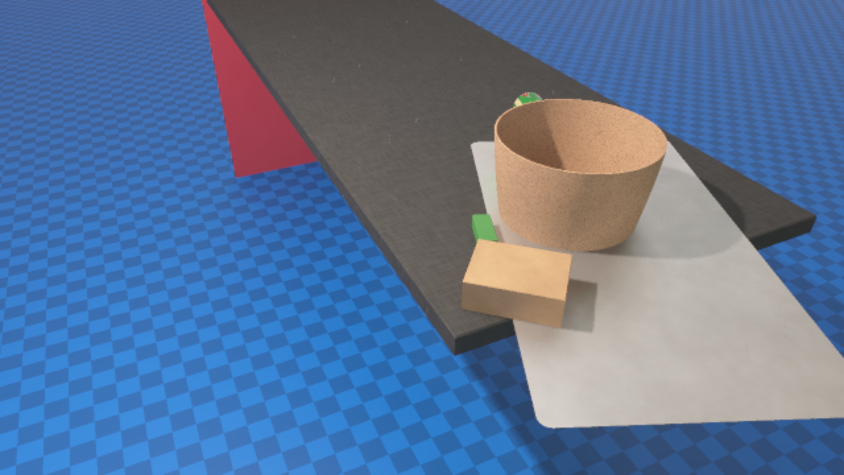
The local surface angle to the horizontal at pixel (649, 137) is 86°.
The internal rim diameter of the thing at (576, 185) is 0.208 metres.
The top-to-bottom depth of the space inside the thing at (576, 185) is 0.110 metres.
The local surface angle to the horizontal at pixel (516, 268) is 0°.
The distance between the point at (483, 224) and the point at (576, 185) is 0.135 metres.
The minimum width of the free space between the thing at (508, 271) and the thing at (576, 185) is 0.055 metres.
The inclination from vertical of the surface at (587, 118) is 5°.
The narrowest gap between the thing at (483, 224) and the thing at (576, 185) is 0.020 metres.
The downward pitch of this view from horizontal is 35°.
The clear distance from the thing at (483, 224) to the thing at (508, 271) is 0.025 metres.
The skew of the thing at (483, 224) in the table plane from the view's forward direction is 5°.
